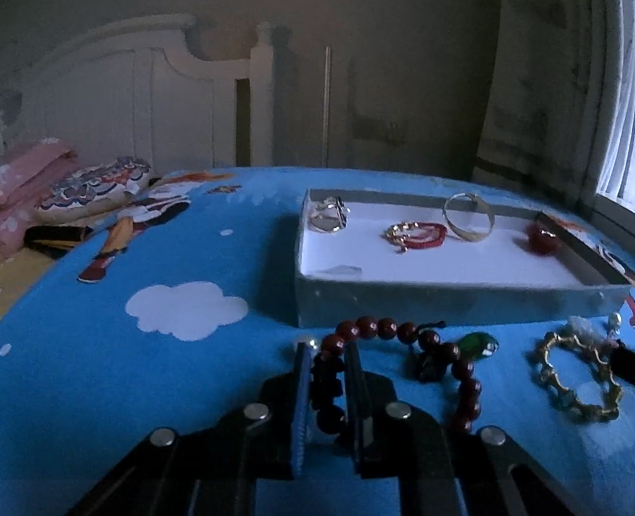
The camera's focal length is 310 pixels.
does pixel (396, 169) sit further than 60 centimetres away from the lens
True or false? true
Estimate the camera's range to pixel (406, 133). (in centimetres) 94.5 centimetres
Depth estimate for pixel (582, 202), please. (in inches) 18.2 inches
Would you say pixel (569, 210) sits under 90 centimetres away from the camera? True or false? true
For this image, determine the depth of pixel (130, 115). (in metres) 0.873 metres
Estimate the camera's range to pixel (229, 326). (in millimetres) 171 millimetres
